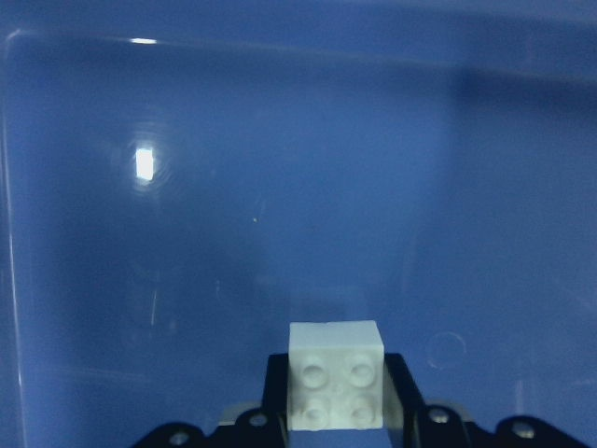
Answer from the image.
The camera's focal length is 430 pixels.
Need depth of the spot at pixel (x=457, y=432) from the camera.
Approx. 10.3 cm

Is the spot at pixel (x=33, y=259) further away from the camera than the spot at pixel (x=584, y=44)? Write 1 for yes and 0 for no.
1

Is the spot at pixel (x=409, y=116) nearer the camera than the spot at pixel (x=285, y=427), or is it the reverse?
The spot at pixel (x=285, y=427)

How far away does the spot at pixel (x=482, y=268) sit from the point where this was shot?
Approx. 16.8 cm

How far back from the lens is the spot at pixel (x=298, y=117)?
Approx. 15.5 cm

how far is the spot at pixel (x=457, y=432) from the spot at pixel (x=285, y=427) in real life
Approx. 4.3 cm

